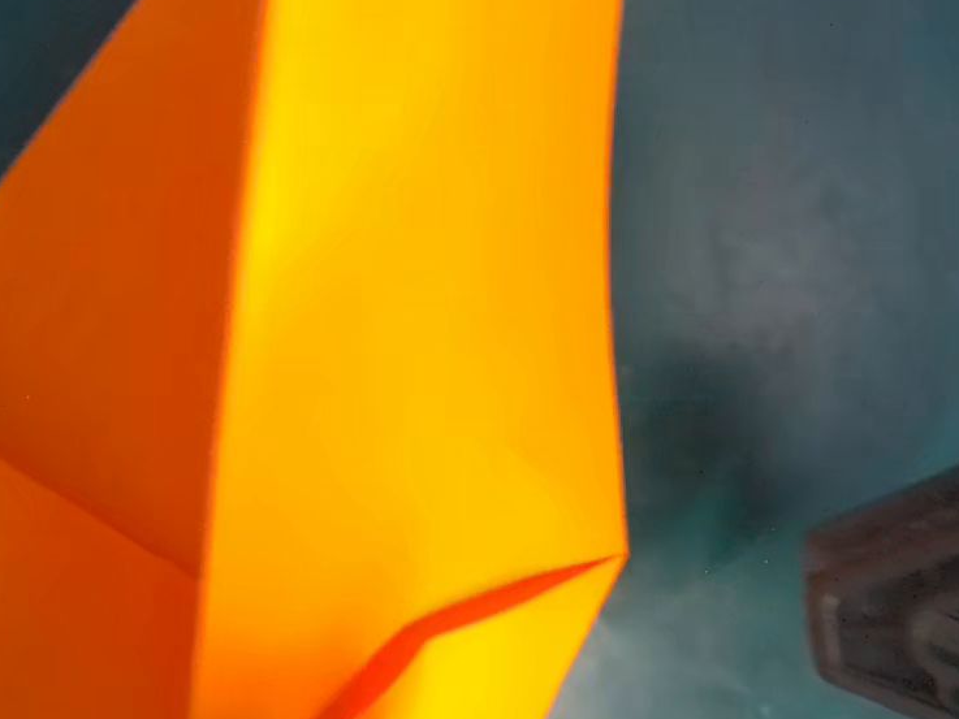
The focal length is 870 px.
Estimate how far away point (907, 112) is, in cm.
19.4
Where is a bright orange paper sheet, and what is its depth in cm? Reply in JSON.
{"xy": [232, 603], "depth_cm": 8.8}
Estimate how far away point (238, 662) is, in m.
0.089
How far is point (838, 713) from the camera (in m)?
0.179
